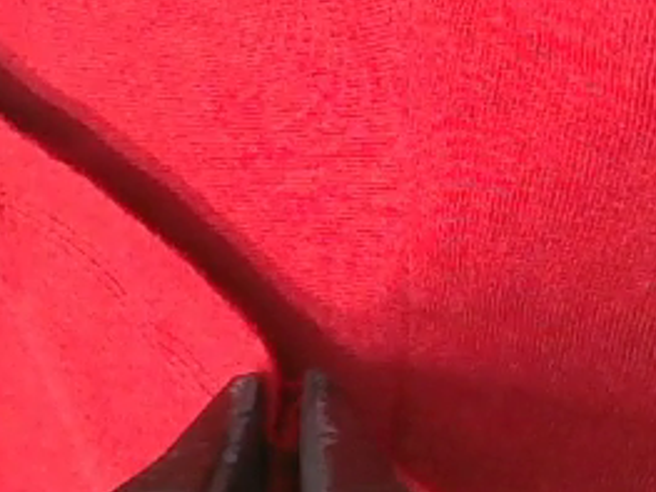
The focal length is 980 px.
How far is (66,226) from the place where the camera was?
173 mm

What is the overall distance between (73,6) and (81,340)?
0.06 m

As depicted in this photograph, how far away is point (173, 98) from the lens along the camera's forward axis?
6.04 inches

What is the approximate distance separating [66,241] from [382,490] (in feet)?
0.32

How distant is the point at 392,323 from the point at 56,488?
0.370 ft

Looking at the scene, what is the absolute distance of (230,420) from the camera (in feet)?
0.41

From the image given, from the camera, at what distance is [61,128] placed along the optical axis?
0.17 meters

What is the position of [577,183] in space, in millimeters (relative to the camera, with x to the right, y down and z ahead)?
(28, -7, 113)

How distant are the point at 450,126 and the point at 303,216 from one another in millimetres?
31

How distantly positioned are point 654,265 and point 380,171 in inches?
1.53

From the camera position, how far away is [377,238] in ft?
0.45

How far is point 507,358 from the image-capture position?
0.416ft

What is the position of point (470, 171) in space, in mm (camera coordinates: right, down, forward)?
(18, -9, 122)

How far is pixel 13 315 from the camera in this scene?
201 millimetres

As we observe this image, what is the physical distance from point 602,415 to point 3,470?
0.525 feet

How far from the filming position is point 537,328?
0.12 metres

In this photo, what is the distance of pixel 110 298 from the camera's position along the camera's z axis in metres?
0.17

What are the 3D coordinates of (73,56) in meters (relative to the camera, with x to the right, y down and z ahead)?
(-0.043, -0.032, 0.167)
